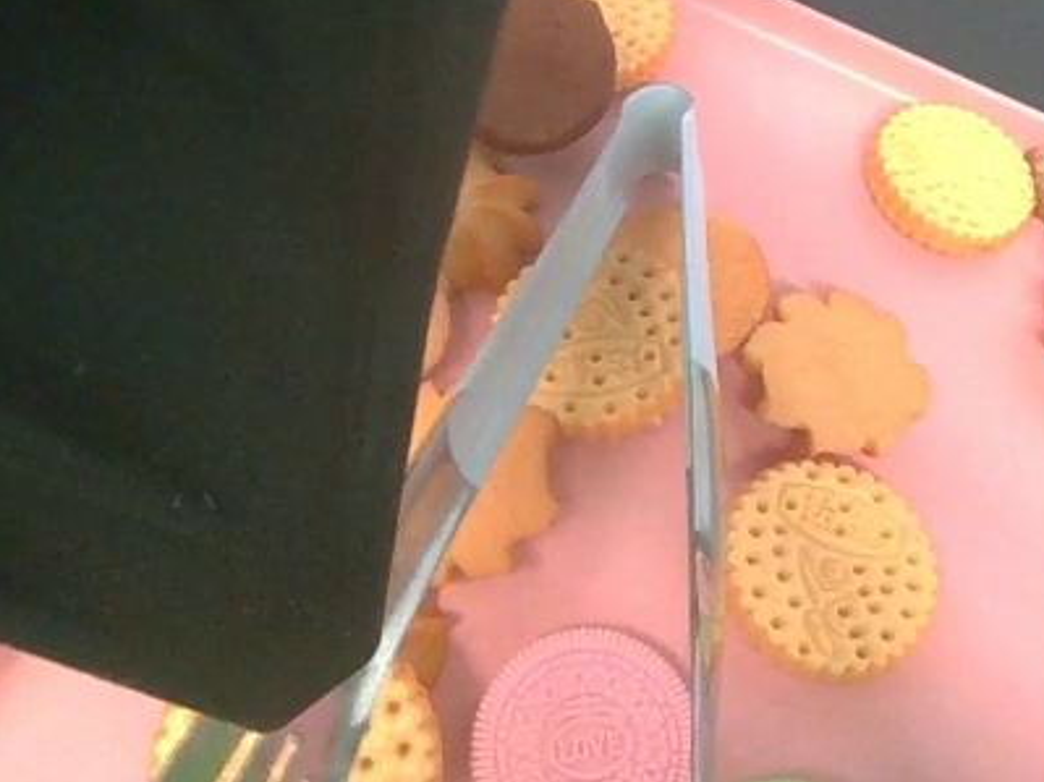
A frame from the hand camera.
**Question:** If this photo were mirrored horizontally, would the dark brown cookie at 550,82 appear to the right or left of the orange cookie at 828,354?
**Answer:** right

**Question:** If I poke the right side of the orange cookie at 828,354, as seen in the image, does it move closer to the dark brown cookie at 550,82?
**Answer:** yes

